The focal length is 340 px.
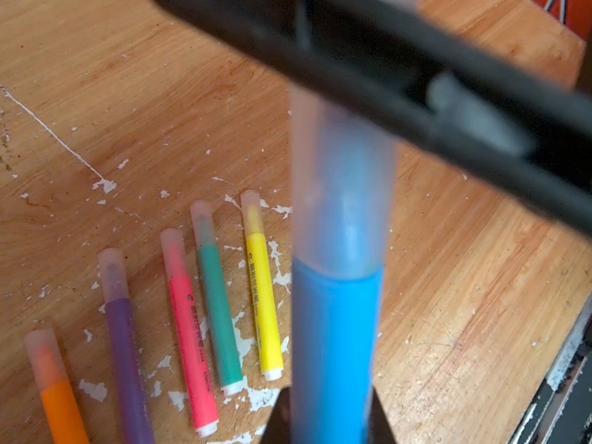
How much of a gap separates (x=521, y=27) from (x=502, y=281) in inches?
12.71

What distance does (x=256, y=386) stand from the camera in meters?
0.249

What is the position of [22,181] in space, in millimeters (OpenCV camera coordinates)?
(-212, -30, 283)

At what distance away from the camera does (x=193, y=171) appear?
30.0 centimetres

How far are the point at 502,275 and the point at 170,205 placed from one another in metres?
0.289

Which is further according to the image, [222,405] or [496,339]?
[496,339]

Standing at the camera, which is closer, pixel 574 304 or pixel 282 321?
pixel 282 321

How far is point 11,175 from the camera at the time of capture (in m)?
0.284

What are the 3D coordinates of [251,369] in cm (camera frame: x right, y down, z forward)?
(-3.0, 9.8, 25.2)

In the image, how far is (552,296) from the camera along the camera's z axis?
29.0cm

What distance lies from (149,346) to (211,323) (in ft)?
0.145

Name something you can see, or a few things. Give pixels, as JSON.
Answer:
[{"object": "slim blue marker pen", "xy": [334, 369]}]

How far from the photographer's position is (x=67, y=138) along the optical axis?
0.982 ft

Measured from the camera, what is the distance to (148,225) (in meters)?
0.281

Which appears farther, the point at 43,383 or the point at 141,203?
the point at 141,203

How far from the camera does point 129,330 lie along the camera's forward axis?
24.5 centimetres

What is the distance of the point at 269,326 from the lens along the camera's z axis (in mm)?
252

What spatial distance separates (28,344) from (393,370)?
0.248 m
